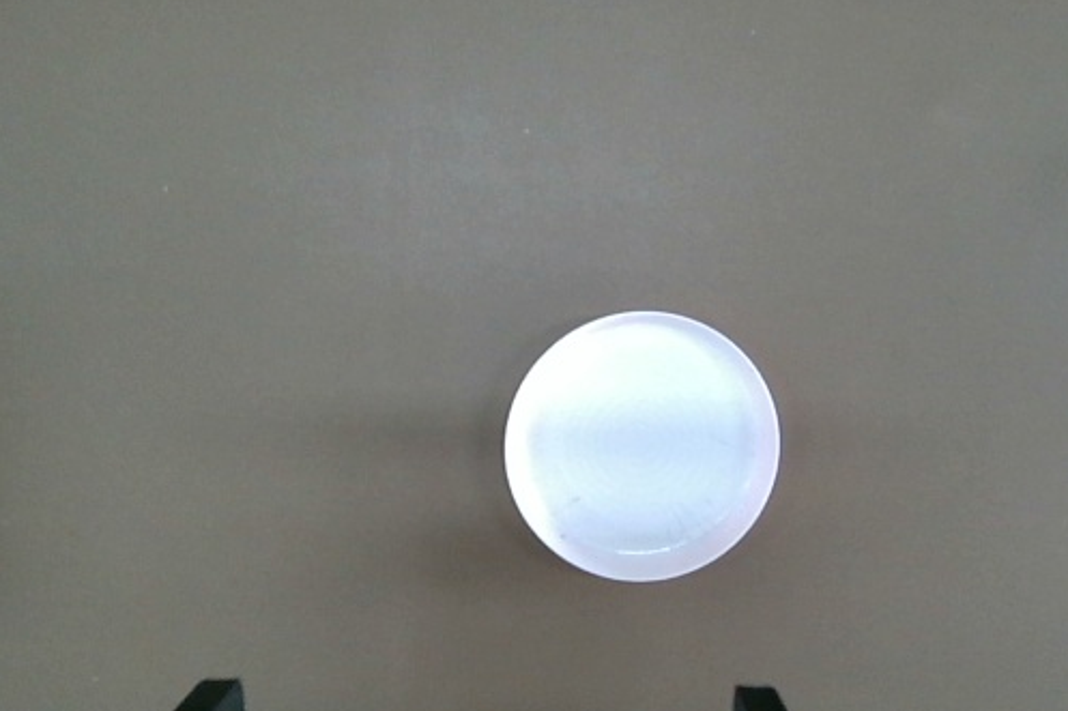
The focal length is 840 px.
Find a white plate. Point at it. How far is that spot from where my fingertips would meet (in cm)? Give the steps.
Where the fingertips would meet: pixel (496, 705), depth ≈ 16.4 cm
White plate: pixel (643, 426), depth ≈ 56.7 cm
Forward = object depth - fingertip depth = 56.7 - 16.4 = 40.3 cm
Right of the fingertips ≈ 7.3 cm
Down from the fingertips ≈ -4.4 cm
Straight-line distance = sqrt(forward^2 + right^2 + down^2) = sqrt(40.3^2 + 7.3^2 + (-4.4)^2) = 41.2 cm
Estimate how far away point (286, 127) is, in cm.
53.8
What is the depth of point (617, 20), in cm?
53.2
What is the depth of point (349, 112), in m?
0.54
